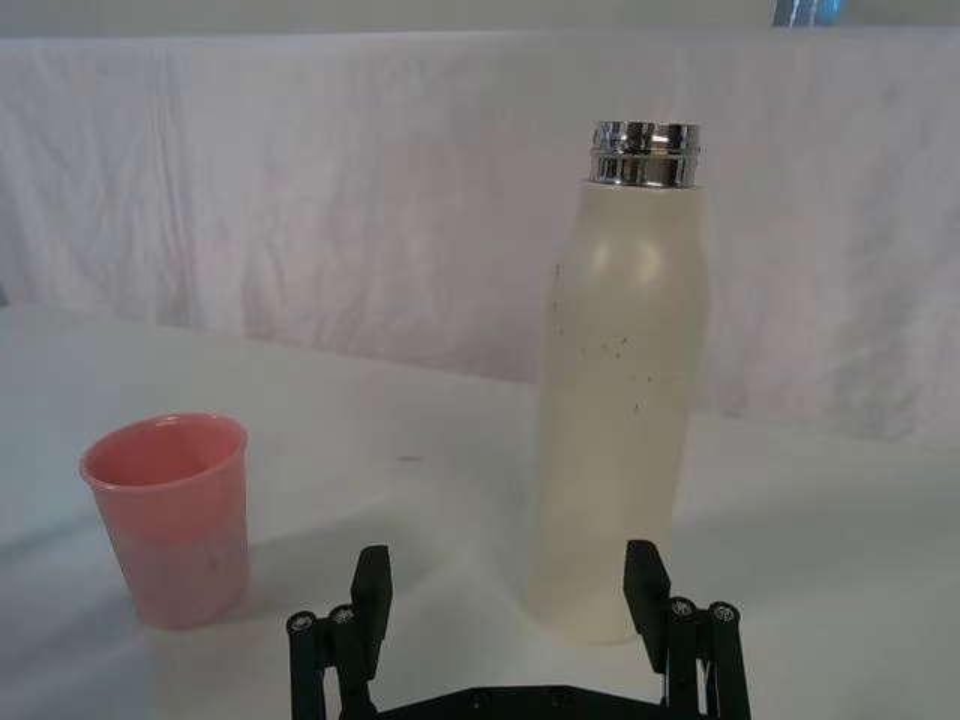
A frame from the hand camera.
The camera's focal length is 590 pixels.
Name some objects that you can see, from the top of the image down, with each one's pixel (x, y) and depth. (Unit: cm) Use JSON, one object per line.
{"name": "white cloth", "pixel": [402, 197], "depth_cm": 60.0}
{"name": "cream metal bottle", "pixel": [627, 306], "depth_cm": 21.2}
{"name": "pink plastic cup", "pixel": [168, 491], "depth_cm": 23.8}

